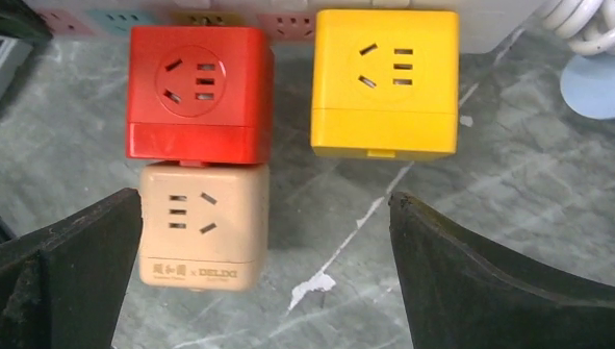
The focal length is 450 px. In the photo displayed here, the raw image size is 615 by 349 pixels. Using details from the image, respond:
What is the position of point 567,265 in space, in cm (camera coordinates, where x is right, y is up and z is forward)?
(13.8, -4.8, 25.1)

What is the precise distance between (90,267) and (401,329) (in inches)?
7.89

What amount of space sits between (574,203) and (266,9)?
192mm

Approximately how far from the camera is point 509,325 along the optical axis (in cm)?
7.5

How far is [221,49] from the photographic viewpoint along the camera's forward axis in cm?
19.1

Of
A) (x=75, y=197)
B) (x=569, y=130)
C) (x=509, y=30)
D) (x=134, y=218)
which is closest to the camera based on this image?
(x=134, y=218)

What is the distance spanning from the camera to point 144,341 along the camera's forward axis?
0.296 meters

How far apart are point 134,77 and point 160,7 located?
3.4 cm

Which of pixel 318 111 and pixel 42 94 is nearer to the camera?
pixel 318 111

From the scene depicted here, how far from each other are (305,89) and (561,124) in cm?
14.6

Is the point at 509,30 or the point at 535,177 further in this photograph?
the point at 535,177

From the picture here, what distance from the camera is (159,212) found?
0.667 ft

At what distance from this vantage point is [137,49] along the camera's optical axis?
0.631ft

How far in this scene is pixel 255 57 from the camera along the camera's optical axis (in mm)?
194

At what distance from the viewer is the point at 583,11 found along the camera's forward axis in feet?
0.651

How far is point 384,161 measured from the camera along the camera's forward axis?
272 mm

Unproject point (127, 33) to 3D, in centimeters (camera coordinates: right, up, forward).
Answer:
(-9.4, 7.3, 22.5)

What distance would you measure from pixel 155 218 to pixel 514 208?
19.1cm

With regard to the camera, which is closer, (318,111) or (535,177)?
(318,111)

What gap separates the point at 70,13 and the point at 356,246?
197mm

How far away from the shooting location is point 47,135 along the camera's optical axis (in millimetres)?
318

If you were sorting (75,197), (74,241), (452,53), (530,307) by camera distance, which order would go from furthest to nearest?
1. (75,197)
2. (452,53)
3. (74,241)
4. (530,307)

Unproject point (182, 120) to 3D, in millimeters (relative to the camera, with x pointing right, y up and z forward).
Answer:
(-55, 24, 193)
